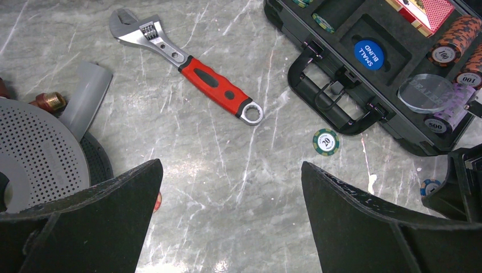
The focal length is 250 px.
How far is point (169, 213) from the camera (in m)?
0.316
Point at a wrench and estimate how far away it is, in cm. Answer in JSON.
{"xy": [137, 33], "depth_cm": 33.8}
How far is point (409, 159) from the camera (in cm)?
37.2
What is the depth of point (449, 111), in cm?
31.6
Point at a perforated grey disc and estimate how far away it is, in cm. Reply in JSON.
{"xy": [44, 168], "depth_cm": 24.6}
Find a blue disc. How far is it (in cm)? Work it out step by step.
Pixel: (369, 52)
Endpoints: (358, 42), (381, 65)
Span in pixels = sqrt((381 - 358)^2 + (65 - 42)^2) = 33 px
Real span: about 4.8 cm
Depth = focal length * real span / span in pixels = 250 * 4.8 / 33 = 36.4 cm
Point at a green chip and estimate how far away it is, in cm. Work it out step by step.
Pixel: (325, 137)
Endpoints: (316, 132), (335, 151)
Span in pixels = sqrt((335 - 316)^2 + (151 - 132)^2) = 27 px
Real span: about 4.0 cm
Depth = focal length * real span / span in pixels = 250 * 4.0 / 27 = 37.0 cm
